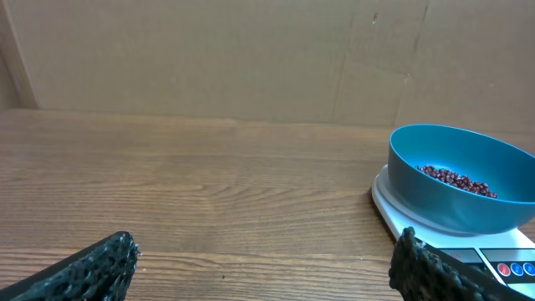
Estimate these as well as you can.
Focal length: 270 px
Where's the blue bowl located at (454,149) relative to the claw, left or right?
right

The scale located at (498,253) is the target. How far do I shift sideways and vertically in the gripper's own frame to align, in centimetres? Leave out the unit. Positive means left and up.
-24.9, -15.5

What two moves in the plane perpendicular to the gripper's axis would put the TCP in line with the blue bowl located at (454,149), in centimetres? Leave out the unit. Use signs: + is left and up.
-26.3, -9.3

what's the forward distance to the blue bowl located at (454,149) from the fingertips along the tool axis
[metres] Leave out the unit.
0.273

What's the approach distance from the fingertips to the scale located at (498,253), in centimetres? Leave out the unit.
14.2

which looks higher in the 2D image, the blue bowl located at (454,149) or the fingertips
the blue bowl located at (454,149)

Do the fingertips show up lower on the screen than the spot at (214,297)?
no

